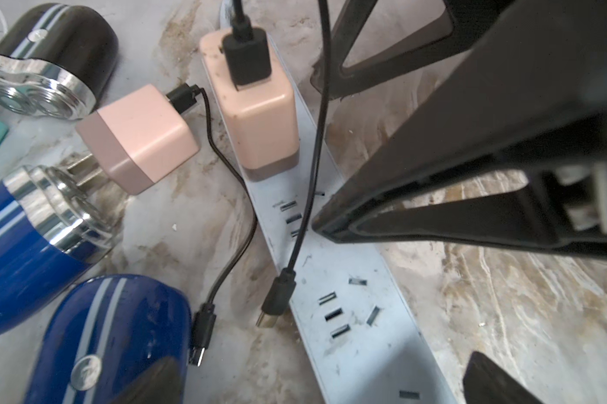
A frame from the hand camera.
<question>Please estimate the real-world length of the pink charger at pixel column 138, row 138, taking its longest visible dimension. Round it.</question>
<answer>Approximately 0.06 m.</answer>
